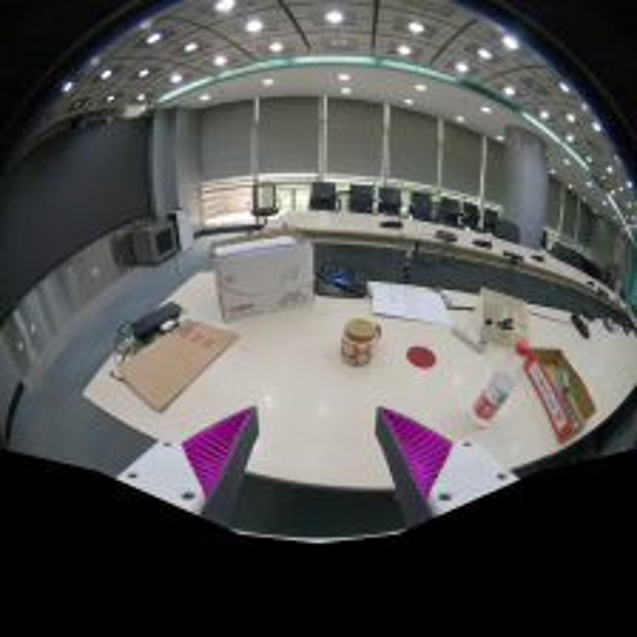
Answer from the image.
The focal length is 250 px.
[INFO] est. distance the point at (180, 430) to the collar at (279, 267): No collar visible.
[INFO] range to the point at (416, 271): 2.44m.
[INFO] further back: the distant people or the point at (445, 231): Distant people not found.
[INFO] small bottle in frame: True.
[INFO] brown cup position in the image: (359, 342)
